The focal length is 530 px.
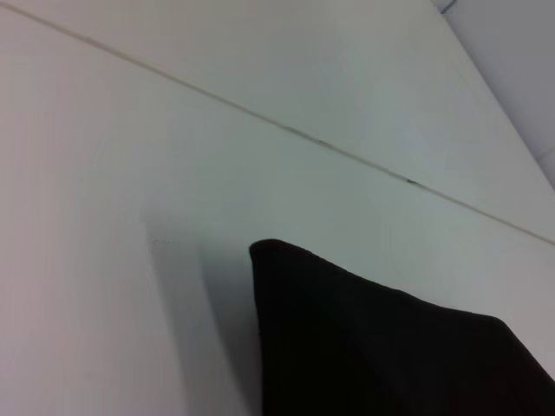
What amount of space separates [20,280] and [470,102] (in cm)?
70.8

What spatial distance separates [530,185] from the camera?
28.53 inches

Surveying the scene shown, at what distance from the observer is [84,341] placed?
17.7cm

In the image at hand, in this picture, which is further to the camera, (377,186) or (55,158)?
(377,186)

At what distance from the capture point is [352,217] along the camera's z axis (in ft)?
1.15

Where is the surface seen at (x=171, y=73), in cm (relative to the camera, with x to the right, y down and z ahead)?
(-5.7, -7.8, 30.1)

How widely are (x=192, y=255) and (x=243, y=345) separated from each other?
0.04 meters

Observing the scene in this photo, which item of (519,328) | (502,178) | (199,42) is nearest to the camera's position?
(199,42)

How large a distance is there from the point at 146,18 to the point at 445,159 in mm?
346

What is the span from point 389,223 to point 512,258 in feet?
0.67

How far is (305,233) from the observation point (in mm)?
302

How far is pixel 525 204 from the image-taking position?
65.6 centimetres

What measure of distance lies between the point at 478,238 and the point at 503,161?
0.26m

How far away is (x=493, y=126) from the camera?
775 mm

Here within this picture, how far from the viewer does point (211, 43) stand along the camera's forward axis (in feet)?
1.15

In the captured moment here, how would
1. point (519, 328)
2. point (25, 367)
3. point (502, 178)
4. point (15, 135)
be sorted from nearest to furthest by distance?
point (25, 367)
point (15, 135)
point (519, 328)
point (502, 178)

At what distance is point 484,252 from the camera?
0.47 m

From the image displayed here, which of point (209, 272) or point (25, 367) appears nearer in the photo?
point (25, 367)

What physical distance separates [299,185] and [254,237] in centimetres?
7.0

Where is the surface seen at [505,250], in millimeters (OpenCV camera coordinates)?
(225, 39, 515)

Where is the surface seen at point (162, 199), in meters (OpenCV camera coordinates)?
(-0.049, -0.005, 0.240)

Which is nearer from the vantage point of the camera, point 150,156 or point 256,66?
point 150,156

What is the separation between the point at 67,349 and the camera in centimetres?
17.2
